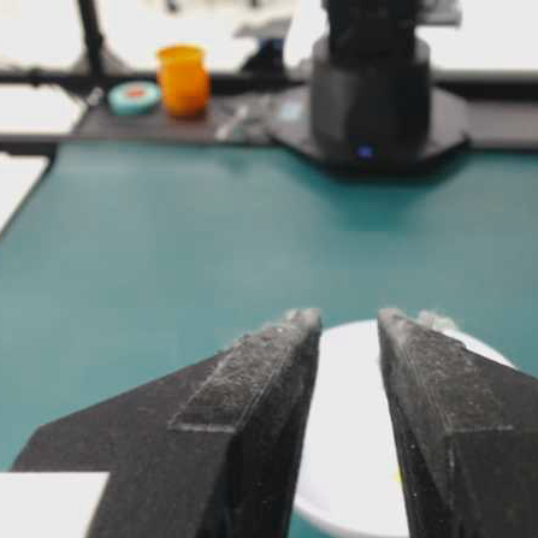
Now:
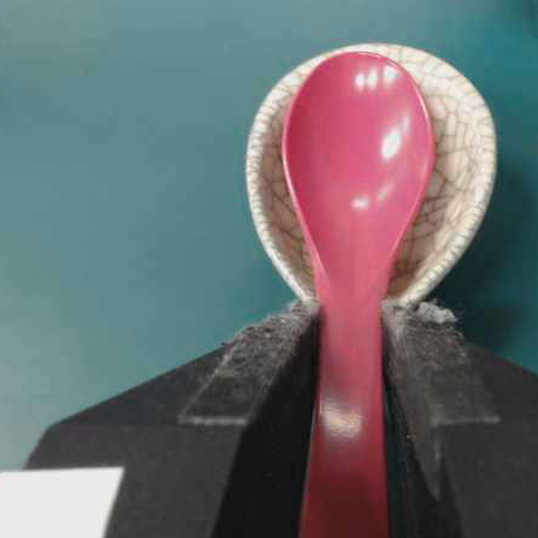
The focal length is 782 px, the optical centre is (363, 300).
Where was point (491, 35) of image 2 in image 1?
[298, 527]
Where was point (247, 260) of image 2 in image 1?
out of view
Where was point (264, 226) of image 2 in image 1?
out of view
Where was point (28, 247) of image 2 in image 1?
out of view
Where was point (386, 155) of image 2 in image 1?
out of view
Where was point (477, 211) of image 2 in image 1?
out of view
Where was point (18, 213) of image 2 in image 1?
out of view
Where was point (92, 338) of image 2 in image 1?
out of view
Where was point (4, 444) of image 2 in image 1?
out of view
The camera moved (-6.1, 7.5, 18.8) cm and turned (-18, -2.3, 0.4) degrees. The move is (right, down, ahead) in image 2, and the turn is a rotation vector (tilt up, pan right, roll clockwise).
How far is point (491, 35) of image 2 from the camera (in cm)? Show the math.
In image 1: (298, 527)
Lens distortion: small
Corrected for the turn = (298, 527) rotated by (18, 2.3, -0.4) degrees = (332, 275)
Shift in y = 275 - 35 = 240 px
Pixels from centre = 275 - 300 = -25 px
Depth = (focal length * move down - pixels from centre * move ahead) / shift = (782 * 7.5 - (-25) * 18.8) / 240 = (5865 - (-470)) / 240 = 6335 / 240 = 26.4 cm
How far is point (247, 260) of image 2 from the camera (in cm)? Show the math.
In image 1: out of view, so can't triangulate
Estimated depth ≈ 21.4 cm
